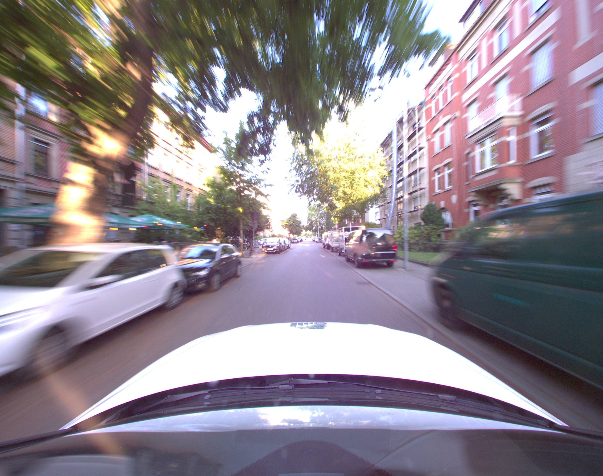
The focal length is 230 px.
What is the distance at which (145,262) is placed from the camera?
177 inches

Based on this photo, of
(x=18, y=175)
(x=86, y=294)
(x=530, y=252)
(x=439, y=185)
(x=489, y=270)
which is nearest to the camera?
(x=530, y=252)

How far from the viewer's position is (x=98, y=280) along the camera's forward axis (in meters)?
3.33

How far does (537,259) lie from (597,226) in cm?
52

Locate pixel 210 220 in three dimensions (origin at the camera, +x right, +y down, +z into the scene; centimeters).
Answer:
(-819, -139, 1948)

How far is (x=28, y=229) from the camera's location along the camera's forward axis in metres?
12.1

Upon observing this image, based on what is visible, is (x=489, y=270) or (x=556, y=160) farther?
(x=556, y=160)

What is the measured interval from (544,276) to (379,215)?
3664cm

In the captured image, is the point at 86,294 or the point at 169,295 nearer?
the point at 86,294

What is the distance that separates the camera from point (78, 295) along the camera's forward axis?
301 centimetres

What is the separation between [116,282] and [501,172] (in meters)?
17.6

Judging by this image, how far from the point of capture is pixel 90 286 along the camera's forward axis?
10.6 feet

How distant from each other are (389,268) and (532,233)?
8871 mm

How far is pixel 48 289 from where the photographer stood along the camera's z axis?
2829mm

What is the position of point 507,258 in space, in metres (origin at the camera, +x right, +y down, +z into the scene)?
(2.36, 0.26, 2.63)

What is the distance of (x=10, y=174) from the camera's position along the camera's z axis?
11.4 metres

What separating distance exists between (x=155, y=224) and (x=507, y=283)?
16.3m

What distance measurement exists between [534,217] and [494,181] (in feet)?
47.0

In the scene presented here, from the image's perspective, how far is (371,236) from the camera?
10.7 metres

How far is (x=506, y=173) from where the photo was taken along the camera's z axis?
12.7 m

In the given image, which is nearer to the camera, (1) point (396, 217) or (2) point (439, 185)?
(2) point (439, 185)

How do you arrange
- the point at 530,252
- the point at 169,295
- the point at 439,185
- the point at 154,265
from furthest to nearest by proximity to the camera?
the point at 439,185 > the point at 169,295 > the point at 154,265 > the point at 530,252

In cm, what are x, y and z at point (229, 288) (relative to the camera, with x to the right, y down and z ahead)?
(-242, 162, 714)
